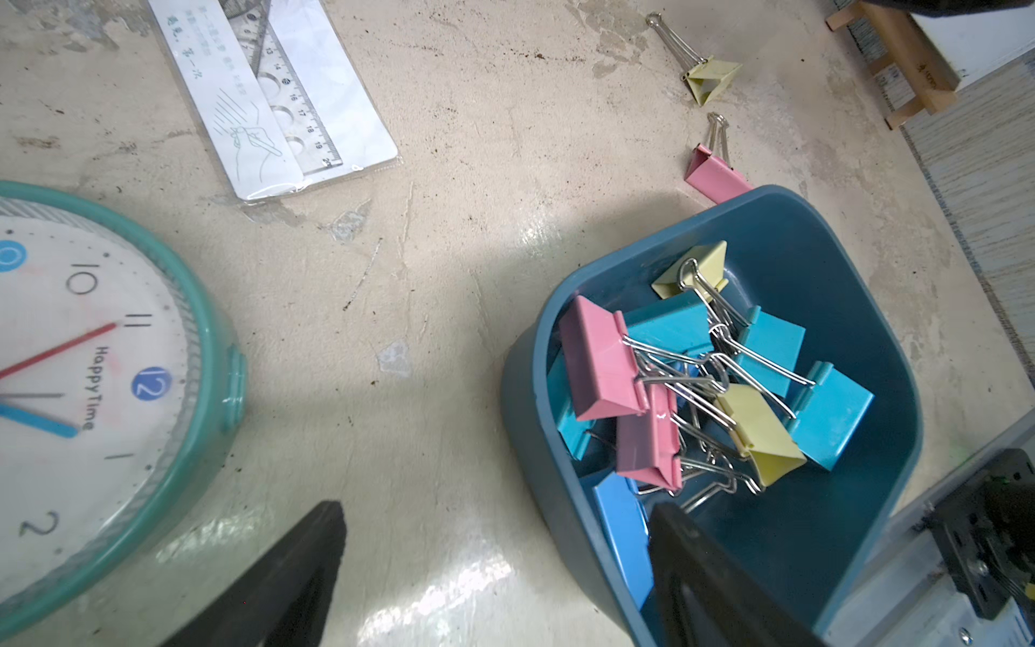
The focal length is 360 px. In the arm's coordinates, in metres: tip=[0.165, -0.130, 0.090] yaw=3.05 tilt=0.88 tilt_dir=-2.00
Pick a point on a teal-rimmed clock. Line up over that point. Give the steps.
Teal-rimmed clock: pixel (101, 363)
Spot straight below the gripper: (446, 495)
Error right in the picture ~ -0.112 m
Error up in the picture ~ 0.040 m
Picture right, in the arm's axes = (cos(yaw), sin(yaw)) = (cos(3.05), sin(3.05)) = (-0.996, 0.091)
Picture up, in the arm's axes = (-sin(yaw), cos(yaw)) = (-0.091, -0.996)
Move = error right * picture right + error up * picture up = -0.112 * (-0.996, 0.091) + 0.040 * (-0.091, -0.996) = (0.108, -0.050) m
New position = tip + move = (0.165, -0.130) + (0.108, -0.050) = (0.273, -0.180) m
Distance to move = sqrt(0.108**2 + (-0.050)**2) = 0.119 m
Lined up to begin with (within 0.02 m)? 0.119 >= 0.02, so no
